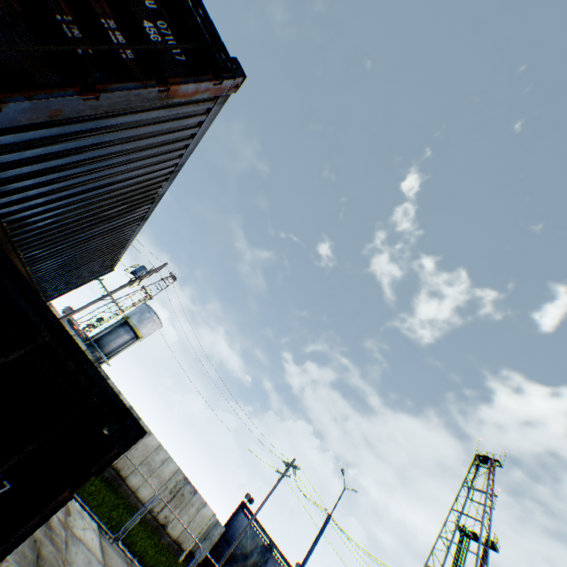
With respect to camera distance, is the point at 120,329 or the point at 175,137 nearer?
the point at 175,137

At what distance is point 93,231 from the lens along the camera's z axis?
620cm

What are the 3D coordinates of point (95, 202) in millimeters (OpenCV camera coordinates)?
(-3162, -1362, 4762)

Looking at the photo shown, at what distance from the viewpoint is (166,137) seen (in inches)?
155

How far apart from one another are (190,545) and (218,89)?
28324 millimetres

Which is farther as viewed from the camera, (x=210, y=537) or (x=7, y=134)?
(x=210, y=537)

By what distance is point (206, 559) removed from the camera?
24312mm

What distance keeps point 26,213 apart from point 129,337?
3724 centimetres

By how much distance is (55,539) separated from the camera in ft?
26.0

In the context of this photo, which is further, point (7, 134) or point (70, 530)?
point (70, 530)

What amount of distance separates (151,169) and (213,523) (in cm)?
3112

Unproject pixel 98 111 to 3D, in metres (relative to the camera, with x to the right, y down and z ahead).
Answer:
(-1.72, -1.60, 2.63)

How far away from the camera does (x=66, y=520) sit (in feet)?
30.8

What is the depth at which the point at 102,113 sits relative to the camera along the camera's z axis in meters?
2.81

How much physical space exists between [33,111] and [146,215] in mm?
5178

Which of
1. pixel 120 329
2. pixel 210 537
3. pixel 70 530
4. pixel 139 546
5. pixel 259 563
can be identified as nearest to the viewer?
pixel 70 530

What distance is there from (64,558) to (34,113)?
432 inches

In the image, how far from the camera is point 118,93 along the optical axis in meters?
2.55

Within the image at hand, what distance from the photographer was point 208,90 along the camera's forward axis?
3.29 m

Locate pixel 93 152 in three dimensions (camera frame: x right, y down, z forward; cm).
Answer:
(-223, -153, 333)

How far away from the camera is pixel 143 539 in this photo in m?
15.1

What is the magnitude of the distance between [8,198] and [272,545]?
120 feet

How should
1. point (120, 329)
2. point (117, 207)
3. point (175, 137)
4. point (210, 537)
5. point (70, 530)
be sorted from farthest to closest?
point (120, 329), point (210, 537), point (70, 530), point (117, 207), point (175, 137)
